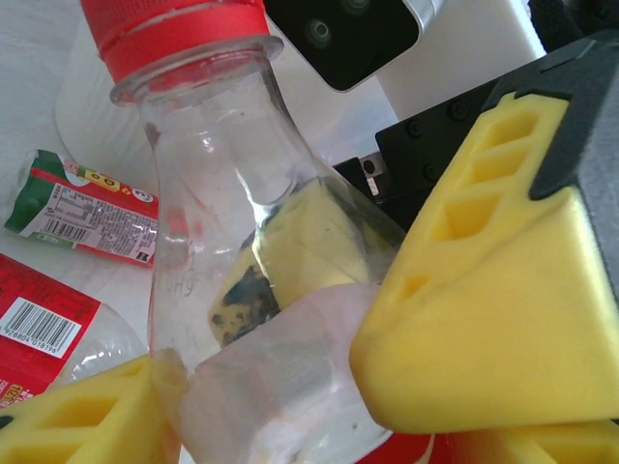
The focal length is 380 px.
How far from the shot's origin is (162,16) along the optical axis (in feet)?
0.20

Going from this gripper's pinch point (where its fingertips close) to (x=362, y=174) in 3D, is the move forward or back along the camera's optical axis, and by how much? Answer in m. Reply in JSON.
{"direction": "forward", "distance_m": 0.046}

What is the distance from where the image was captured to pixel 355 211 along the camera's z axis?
74 millimetres

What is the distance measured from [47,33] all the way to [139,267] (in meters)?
0.30

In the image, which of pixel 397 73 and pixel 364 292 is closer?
pixel 364 292

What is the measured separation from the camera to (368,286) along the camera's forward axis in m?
0.07

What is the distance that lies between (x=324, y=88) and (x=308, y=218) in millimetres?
239

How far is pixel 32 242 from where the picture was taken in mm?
281

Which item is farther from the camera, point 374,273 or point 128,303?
point 128,303

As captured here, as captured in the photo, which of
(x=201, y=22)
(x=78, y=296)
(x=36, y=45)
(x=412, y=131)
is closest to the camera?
(x=201, y=22)

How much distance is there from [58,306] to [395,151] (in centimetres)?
19.1

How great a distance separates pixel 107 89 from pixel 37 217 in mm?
114

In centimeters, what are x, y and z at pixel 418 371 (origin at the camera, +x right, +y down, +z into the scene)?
(1.5, 1.8, 5.0)

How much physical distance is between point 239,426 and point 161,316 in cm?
2.3

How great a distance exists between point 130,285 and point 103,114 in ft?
0.47

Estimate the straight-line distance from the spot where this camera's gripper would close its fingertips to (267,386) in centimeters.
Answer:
3.3

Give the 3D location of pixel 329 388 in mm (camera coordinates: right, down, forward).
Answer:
(4, 26, 63)

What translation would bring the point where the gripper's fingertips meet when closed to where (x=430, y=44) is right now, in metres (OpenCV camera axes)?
(0.037, -0.092, 0.021)

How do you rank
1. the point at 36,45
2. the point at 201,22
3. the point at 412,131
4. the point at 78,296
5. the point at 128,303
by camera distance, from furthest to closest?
the point at 36,45, the point at 128,303, the point at 78,296, the point at 412,131, the point at 201,22

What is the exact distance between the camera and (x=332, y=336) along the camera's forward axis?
2.51 inches

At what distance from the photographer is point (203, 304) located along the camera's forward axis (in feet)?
0.21

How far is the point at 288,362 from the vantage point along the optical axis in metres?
0.06

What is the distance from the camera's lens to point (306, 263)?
0.07m

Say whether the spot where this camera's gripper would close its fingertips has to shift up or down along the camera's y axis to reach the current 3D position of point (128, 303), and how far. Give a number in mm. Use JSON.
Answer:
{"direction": "down", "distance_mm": 21}

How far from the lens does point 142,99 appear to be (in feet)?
0.22

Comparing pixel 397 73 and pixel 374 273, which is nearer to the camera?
pixel 374 273

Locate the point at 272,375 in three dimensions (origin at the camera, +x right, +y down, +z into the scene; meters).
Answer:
(-0.005, 0.023, 0.062)
